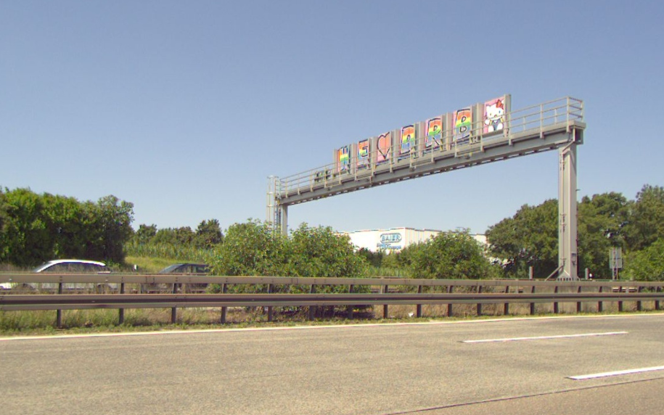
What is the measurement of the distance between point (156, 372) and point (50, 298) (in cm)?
575

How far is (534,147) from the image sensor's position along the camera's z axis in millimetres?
27675

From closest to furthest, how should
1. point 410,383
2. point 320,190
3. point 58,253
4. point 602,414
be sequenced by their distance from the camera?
point 602,414, point 410,383, point 58,253, point 320,190

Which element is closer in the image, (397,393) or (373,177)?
(397,393)

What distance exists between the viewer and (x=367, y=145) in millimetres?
37215

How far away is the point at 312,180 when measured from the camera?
39.3 metres

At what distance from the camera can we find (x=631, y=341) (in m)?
13.2

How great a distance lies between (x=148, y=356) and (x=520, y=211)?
251 feet

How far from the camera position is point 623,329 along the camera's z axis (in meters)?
15.8

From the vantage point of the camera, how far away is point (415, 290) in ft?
59.7

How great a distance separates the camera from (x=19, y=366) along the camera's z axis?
7.46 meters

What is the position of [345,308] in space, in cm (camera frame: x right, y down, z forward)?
(40, 305, 1905)

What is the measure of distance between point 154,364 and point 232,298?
21.6 feet

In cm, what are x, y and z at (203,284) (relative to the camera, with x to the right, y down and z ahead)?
(-373, 213, 1716)

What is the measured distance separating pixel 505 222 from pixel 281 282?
67.6 meters

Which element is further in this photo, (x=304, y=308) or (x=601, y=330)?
(x=304, y=308)

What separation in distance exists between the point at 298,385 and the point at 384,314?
34.5ft

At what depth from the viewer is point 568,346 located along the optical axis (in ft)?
38.6

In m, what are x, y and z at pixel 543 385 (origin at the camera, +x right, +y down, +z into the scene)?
(2.66, 2.18, 7.96)

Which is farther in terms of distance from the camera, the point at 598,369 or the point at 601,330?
the point at 601,330

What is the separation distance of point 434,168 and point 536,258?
5005 centimetres

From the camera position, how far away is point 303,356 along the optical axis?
30.6ft

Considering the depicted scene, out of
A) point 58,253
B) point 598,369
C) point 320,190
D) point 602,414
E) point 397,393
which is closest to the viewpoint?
point 602,414
